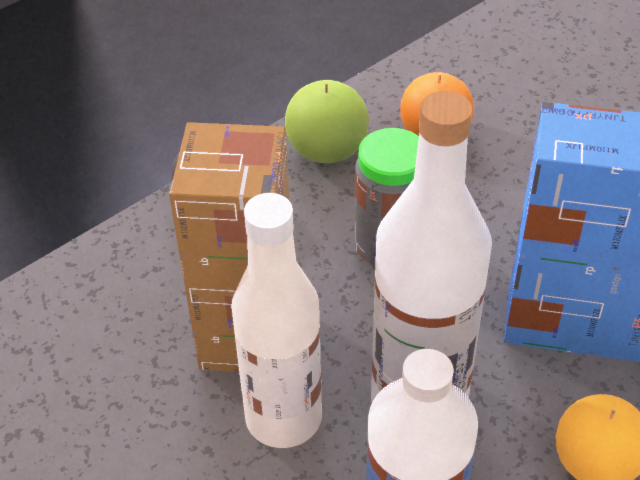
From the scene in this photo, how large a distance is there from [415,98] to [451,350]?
334mm

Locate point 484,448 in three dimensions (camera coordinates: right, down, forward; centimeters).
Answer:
(12.5, 15.8, 82.5)

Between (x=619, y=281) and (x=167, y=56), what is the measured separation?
1876 millimetres

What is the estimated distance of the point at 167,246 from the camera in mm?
968

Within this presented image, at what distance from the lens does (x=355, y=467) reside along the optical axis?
0.816m

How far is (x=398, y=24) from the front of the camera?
102.45 inches

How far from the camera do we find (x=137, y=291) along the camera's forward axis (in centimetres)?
93.4

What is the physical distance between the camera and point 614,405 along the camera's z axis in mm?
777

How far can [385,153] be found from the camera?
2.867ft

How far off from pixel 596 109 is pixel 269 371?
0.966 feet

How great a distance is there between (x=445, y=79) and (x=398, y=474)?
45.3cm

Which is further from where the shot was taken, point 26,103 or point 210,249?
point 26,103

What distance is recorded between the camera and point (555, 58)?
113.5 centimetres

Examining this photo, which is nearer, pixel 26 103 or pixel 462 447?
pixel 462 447

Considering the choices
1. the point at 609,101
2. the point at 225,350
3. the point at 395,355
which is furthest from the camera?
the point at 609,101

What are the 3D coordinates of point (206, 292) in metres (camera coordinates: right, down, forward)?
(-0.084, 0.039, 0.802)

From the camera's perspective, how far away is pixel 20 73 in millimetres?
2502
